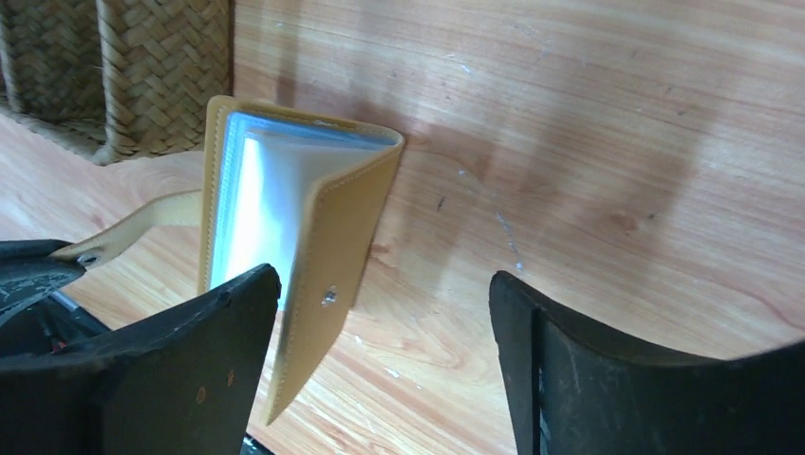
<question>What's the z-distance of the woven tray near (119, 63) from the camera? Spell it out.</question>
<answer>Six inches</answer>
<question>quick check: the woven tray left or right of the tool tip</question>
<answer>Left</answer>
